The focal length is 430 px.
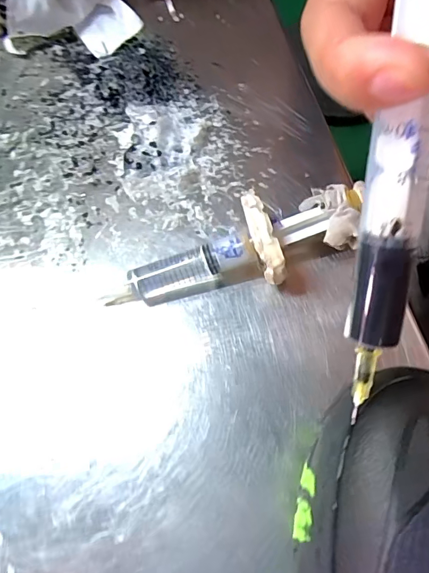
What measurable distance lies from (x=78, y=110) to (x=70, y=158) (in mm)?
37

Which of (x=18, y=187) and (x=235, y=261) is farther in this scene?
(x=18, y=187)

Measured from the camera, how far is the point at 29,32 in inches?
11.59

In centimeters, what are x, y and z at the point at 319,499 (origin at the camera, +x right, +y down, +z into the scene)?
(3.3, 6.6, 13.4)

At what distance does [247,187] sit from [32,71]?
172 mm

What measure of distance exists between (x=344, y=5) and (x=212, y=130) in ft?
0.558

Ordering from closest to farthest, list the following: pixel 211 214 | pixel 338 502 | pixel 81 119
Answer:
pixel 338 502
pixel 211 214
pixel 81 119

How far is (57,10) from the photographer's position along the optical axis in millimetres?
288

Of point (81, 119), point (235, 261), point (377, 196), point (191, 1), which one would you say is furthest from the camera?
point (191, 1)

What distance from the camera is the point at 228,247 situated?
213mm

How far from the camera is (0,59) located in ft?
0.994

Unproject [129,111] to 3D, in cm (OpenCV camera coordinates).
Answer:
(-5.0, -10.6, 25.9)

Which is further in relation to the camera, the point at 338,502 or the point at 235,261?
the point at 235,261

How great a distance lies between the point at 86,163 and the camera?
0.869ft

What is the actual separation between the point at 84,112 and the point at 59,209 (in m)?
0.070

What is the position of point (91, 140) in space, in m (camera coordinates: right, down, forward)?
(-0.075, -0.091, 0.271)

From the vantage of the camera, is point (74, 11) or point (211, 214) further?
point (74, 11)

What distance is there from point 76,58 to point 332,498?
1.000ft

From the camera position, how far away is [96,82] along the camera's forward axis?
0.279 m

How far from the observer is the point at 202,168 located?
0.257 metres

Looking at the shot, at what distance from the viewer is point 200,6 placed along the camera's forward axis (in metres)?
0.310

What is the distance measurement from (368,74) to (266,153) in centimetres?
17.5

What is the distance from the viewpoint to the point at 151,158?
10.04 inches
